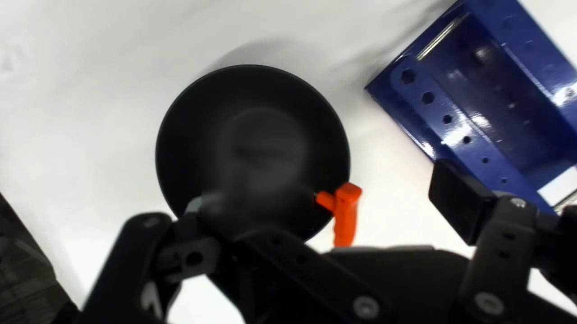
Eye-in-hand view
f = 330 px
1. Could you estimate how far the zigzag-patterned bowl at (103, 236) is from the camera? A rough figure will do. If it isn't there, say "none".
none
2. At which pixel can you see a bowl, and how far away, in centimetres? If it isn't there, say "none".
(256, 135), 37 cm
